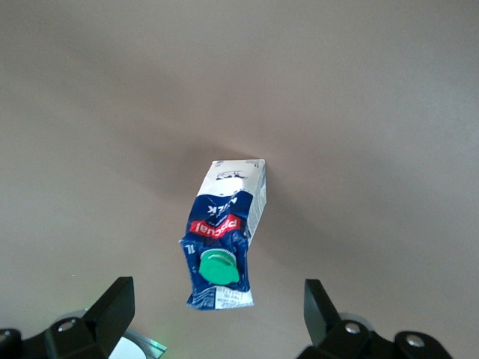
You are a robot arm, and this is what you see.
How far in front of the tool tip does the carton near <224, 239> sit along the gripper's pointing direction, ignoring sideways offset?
About 8.8 cm
